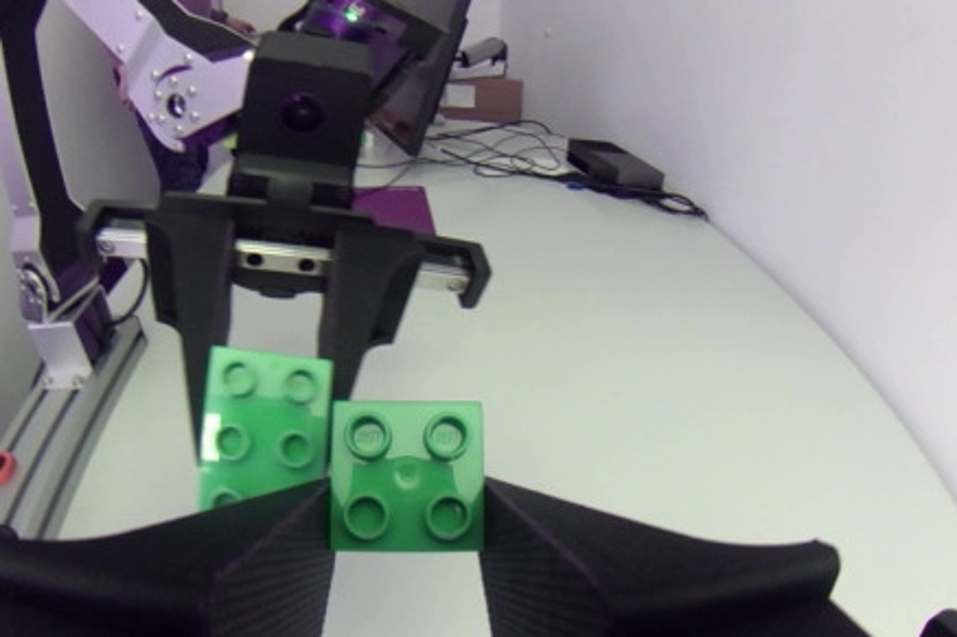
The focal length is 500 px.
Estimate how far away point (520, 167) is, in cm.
98.1
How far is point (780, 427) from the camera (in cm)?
39.1
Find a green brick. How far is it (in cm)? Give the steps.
Position in the image: (406, 445)
Endpoints: (331, 476), (482, 476)
Span in the image = 482 − 331 = 151 px
Real span ≈ 3.2 cm
Depth = focal length × real span ÷ span in the image = 500 × 3.2 ÷ 151 = 10.6 cm
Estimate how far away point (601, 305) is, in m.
0.56
